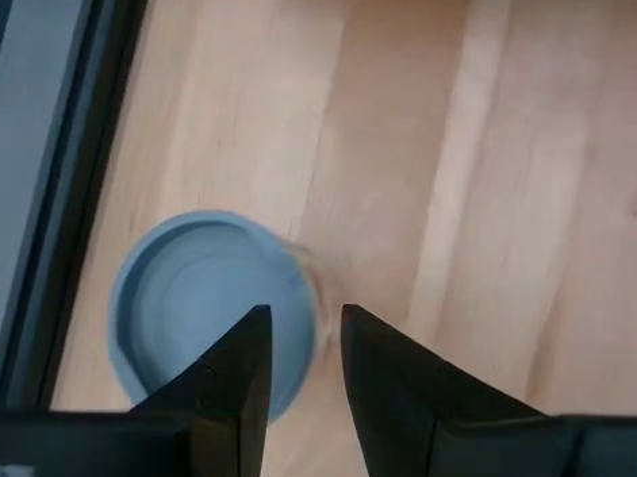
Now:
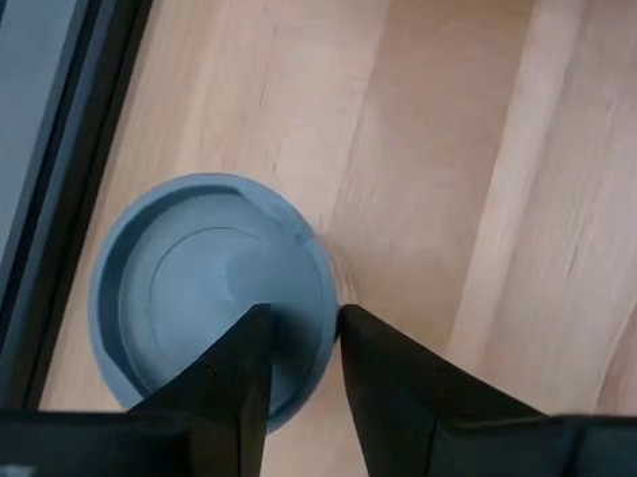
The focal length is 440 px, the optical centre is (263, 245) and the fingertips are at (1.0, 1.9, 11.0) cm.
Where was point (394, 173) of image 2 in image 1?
[351, 186]
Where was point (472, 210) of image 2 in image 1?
[419, 214]
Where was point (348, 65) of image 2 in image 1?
[307, 93]
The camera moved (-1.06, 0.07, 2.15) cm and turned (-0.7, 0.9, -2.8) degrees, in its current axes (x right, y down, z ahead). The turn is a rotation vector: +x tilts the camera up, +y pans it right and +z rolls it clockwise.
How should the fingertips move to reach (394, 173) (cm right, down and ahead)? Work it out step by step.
Match in image 1: (351, 186)
Lens distortion: small
Without the rotation = (351, 186) rotated by (0.7, -0.9, 2.8) degrees = (347, 185)
Parallax in x = 347 - 394 = -47 px
Pixels from centre = 347 - 263 = 84 px
Depth = (focal length × move right - pixels from centre × move ahead) / parallax = (440 × (-1.06) - 84 × 2.15) / (-47) = (-466.4 - 180.6) / (-47) = -647 / (-47) = 13.8 cm
Right of the camera = (x - centre x) × depth / focal length = (394 - 263) × 13.8 / 440 = 4.1 cm
Down from the camera = (y - centre y) × depth / focal length = (173 - 245) × 13.8 / 440 = -2.3 cm
From the fingertips = (right, down, depth) - fingertips = (4.1, -2.3, 13.8) - (1.0, 1.9, 11.0) = (3.1, -4.2, 2.8) cm
Between the fingers? no
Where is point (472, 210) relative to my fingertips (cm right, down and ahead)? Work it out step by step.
Match in image 1: (419, 214)
Lens distortion: small
Without the rotation = (419, 214) rotated by (0.7, -0.9, 2.8) degrees = (413, 216)
Parallax in x = 413 - 472 = -59 px
Pixels from centre = 413 - 263 = 150 px
Depth = (focal length × move right - pixels from centre × move ahead) / parallax = (440 × (-1.06) - 150 × 2.15) / (-59) = (-466.4 - 322.5) / (-59) = -788.9 / (-59) = 13.4 cm
Right of the camera = (x - centre x) × depth / focal length = (472 - 263) × 13.4 / 440 = 6.4 cm
Down from the camera = (y - centre y) × depth / focal length = (210 - 245) × 13.4 / 440 = -1.1 cm
From the fingertips = (right, down, depth) - fingertips = (6.4, -1.1, 13.4) - (1.0, 1.9, 11.0) = (5.4, -3.0, 2.4) cm
Between the fingers? no
